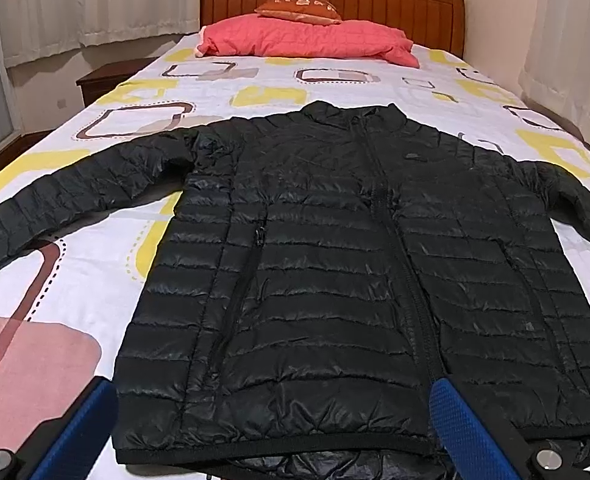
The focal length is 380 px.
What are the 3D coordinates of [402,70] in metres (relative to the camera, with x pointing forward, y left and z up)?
(1.261, -0.403, 0.637)

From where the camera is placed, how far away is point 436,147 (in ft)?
2.127

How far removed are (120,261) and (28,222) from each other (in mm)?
172

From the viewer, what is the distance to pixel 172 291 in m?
0.337

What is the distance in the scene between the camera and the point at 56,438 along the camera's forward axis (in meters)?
0.066

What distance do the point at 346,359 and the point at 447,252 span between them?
0.215 meters

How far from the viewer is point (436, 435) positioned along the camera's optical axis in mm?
207

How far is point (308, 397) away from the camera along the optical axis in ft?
0.734

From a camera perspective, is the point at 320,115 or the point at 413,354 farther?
the point at 320,115

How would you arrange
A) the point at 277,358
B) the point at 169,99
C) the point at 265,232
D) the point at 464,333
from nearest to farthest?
the point at 277,358, the point at 464,333, the point at 265,232, the point at 169,99

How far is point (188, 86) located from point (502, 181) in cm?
82.7

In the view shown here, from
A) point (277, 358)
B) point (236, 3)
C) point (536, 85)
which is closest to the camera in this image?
point (277, 358)

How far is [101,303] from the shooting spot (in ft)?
1.087

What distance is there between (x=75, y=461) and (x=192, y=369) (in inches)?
8.06

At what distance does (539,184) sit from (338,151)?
34.9 cm

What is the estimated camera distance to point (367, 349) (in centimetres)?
27.5

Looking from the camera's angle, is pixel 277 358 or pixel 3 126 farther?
pixel 3 126

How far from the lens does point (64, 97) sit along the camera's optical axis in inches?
75.64

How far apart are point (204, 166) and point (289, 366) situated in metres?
0.339

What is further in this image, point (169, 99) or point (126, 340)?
point (169, 99)

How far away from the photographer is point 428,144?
25.55 inches

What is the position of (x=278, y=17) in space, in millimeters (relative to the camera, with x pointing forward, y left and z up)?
(1404, 56, 955)

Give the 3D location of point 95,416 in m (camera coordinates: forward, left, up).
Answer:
(0.084, 0.054, -0.047)
